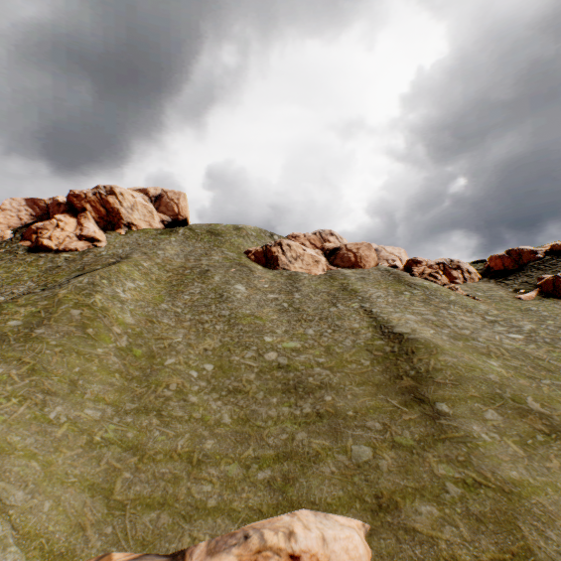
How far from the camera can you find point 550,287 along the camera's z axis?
44.2 m

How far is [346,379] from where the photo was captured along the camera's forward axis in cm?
2504

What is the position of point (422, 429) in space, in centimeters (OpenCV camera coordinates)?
(844, 886, 1887)

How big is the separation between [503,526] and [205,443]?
15.2 meters

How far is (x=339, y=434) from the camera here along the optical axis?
19.5 meters

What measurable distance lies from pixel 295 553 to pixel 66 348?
23.1 meters

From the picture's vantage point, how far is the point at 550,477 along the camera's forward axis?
15360mm

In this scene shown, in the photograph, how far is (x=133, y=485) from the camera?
16.3 metres

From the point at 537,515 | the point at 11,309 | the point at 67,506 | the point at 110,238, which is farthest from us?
the point at 110,238

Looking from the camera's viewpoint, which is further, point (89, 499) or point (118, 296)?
point (118, 296)

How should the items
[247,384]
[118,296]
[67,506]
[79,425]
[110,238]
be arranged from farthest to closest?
[110,238], [118,296], [247,384], [79,425], [67,506]

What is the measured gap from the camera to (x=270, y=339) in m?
32.6

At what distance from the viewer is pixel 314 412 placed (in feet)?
71.1

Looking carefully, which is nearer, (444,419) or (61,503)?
(61,503)

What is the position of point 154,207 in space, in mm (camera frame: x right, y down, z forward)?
(-30864, -17937, 77853)

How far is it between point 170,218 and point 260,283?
40.6 metres

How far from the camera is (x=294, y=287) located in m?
47.9

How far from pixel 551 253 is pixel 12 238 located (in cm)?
9687

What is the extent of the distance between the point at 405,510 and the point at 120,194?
75945mm

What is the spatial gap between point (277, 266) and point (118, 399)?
38.3 metres

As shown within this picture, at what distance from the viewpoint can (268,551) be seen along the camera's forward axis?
11016 mm

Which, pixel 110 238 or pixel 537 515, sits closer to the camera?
pixel 537 515

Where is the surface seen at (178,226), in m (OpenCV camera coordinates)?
(-25.45, -13.29, 79.16)
